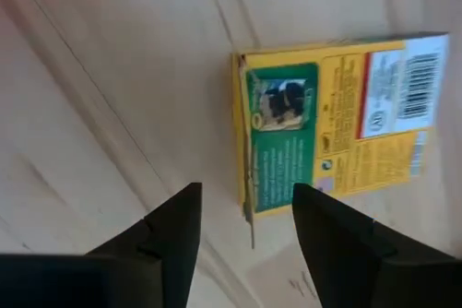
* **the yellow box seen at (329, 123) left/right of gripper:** Right
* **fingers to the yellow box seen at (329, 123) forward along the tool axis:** 3.0 cm
